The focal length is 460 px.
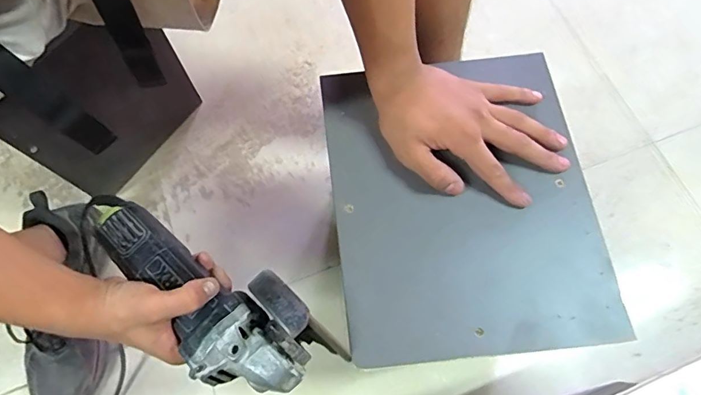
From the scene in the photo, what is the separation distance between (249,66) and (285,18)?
0.121 m

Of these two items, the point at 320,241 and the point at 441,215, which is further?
the point at 320,241

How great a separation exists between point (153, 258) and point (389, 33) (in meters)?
0.289

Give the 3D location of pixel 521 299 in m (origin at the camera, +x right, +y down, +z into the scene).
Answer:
(0.143, 0.085, 0.389)

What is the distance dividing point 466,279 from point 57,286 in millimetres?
331

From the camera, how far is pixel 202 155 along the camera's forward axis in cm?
78.4

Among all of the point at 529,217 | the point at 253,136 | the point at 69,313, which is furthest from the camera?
the point at 253,136

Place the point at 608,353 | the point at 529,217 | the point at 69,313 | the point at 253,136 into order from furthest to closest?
the point at 253,136 → the point at 608,353 → the point at 529,217 → the point at 69,313

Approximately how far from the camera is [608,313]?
1.266 ft

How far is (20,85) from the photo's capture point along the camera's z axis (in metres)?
0.389

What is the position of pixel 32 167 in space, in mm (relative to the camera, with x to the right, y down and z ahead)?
(-548, -52, 770)

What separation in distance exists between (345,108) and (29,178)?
0.627 meters

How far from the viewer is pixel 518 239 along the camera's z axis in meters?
0.410

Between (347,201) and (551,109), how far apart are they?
0.218 metres

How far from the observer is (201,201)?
0.749m

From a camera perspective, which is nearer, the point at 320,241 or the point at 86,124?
the point at 86,124

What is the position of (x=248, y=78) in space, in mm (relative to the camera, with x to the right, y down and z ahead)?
(-189, -220, 832)

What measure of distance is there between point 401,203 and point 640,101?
0.668 m

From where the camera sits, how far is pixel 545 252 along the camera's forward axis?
0.404 meters

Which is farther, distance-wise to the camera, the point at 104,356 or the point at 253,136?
the point at 253,136

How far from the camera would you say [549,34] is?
821mm

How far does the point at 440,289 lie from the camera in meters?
0.390

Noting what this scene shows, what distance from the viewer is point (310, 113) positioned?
2.661ft
